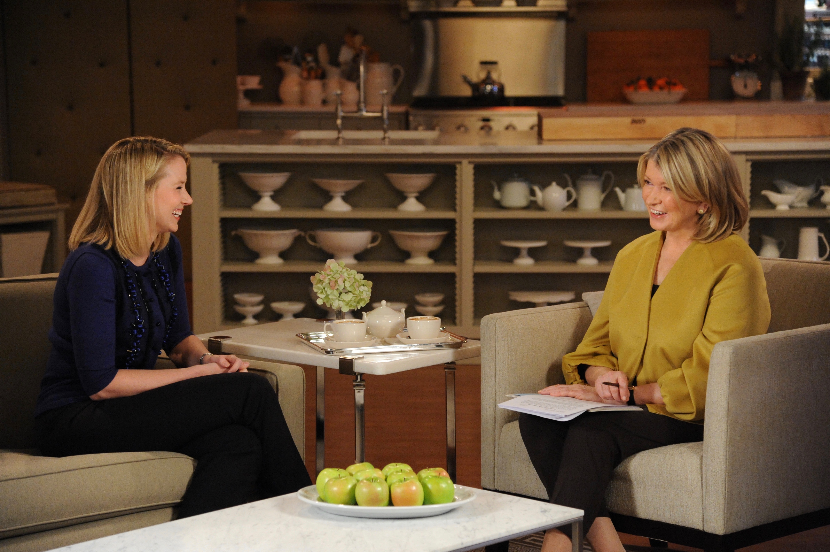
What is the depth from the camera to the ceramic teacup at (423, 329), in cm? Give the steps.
Opposite edges: (407, 327), (440, 327)
Actual span parallel to the image plane ~ 9.8 cm
Apparent span = 440 - 407 = 33 px
Focal length ~ 2250 px
Distance from the camera = focal length * actual span / apparent span = 2250 * 9.8 / 33 = 668.2 cm
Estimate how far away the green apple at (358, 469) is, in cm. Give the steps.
Opposite edges: (346, 471), (371, 463)
Actual span parallel to the image plane ~ 6.2 cm
Apparent span = sqrt((371 - 346)**2 + (471 - 463)**2) = 26 px
Distance from the camera = focal length * actual span / apparent span = 2250 * 6.2 / 26 = 536.5 cm
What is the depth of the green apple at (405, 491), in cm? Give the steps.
Opposite edges: (390, 492), (423, 492)
Actual span parallel to the image plane ~ 7.7 cm
Apparent span = 423 - 390 = 33 px
Distance from the camera = focal length * actual span / apparent span = 2250 * 7.7 / 33 = 525.0 cm
